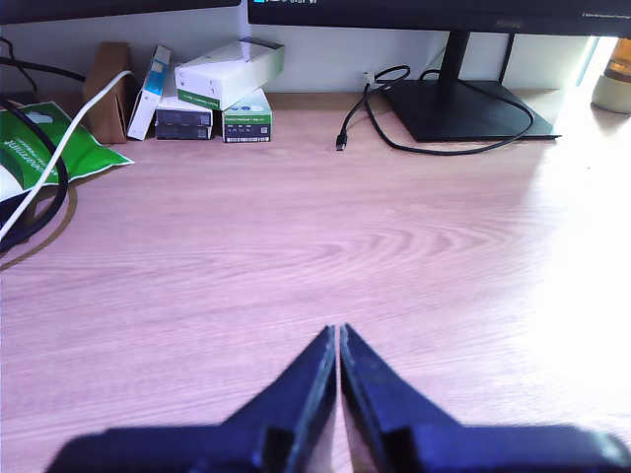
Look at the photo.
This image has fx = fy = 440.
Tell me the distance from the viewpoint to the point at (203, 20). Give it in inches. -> Roughly 20 in.
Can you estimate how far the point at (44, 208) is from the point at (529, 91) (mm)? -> Roughly 641 mm.
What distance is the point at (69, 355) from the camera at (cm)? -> Roughly 25 cm.
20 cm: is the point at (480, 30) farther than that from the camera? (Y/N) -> Y.
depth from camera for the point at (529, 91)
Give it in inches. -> Roughly 26 in.
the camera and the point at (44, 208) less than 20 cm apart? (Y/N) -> N.
